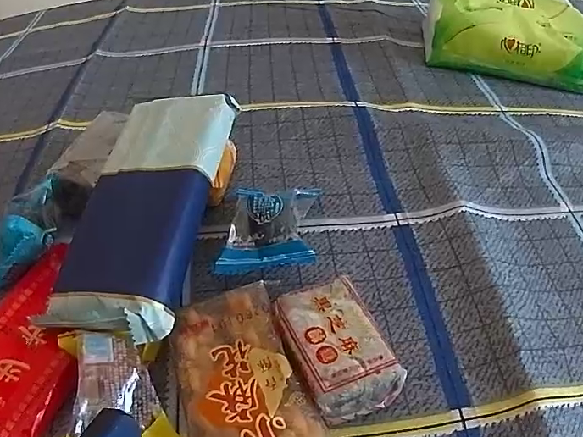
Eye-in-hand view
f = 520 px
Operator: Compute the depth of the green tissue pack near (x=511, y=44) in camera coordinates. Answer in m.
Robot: 0.36 m
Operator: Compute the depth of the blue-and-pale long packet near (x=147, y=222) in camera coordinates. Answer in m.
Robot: 0.19 m
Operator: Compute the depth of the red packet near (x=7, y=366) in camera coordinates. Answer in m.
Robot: 0.17 m
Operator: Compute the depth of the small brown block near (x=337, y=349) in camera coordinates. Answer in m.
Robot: 0.18 m
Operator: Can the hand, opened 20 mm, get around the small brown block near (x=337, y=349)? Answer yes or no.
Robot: no
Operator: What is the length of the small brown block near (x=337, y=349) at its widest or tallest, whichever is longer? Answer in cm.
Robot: 5 cm
